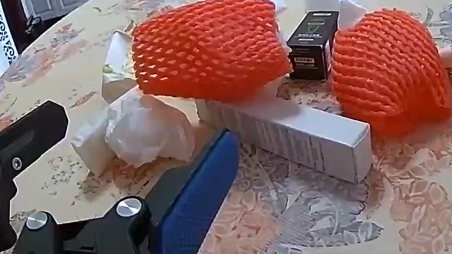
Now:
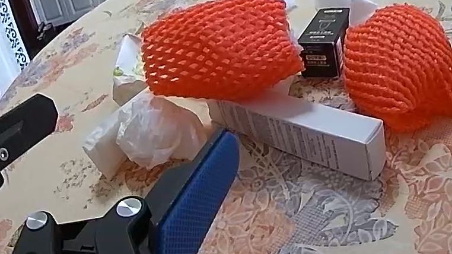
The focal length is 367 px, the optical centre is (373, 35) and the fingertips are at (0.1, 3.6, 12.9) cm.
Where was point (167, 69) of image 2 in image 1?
[157, 68]
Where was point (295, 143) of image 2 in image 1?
[282, 144]
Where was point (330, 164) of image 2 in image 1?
[317, 166]
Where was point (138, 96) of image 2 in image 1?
[127, 94]
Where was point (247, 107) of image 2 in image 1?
[236, 107]
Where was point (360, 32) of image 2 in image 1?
[348, 36]
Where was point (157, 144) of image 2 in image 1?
[145, 142]
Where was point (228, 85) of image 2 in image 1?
[216, 85]
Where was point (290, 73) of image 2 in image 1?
[279, 75]
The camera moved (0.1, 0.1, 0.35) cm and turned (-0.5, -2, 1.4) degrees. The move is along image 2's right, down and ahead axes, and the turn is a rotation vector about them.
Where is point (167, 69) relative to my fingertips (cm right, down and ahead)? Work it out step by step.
In image 1: (157, 68)
Lens distortion: too large to triangulate
Estimated depth ~ 23.3 cm
Right of the camera ~ -14.8 cm
Down from the camera ~ 2.4 cm
From the fingertips = (right, down, depth) - fingertips = (-14.8, 2.4, 23.3) - (0.1, 3.6, 12.9) = (-14.9, -1.2, 10.4) cm
Would closing now pinch that exact spot? no
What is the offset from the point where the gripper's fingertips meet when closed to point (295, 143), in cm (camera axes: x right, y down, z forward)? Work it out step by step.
In image 1: (282, 144)
Lens distortion: small
Without the rotation = (282, 144) rotated by (0.5, 2, -1.4) degrees = (298, 142)
Disparity in x = 298 - 295 = 3 px, too small to triangulate
Estimated depth ~ 24.8 cm
Right of the camera ~ -5.5 cm
Down from the camera ~ 7.6 cm
From the fingertips = (right, down, depth) - fingertips = (-5.5, 7.6, 24.8) - (0.1, 3.6, 12.9) = (-5.6, 4.0, 11.9) cm
Would closing now pinch that exact spot? no
